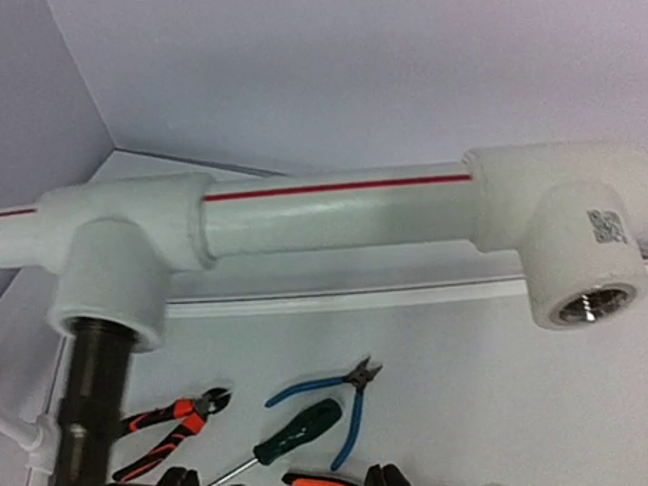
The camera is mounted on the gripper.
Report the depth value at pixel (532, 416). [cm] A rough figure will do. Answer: around 47 cm
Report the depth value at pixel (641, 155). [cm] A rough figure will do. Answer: around 14 cm
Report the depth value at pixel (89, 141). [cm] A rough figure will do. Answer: around 78 cm
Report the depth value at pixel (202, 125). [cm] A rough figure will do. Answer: around 72 cm
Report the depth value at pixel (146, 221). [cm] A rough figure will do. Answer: around 15 cm
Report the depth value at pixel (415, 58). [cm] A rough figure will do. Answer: around 52 cm
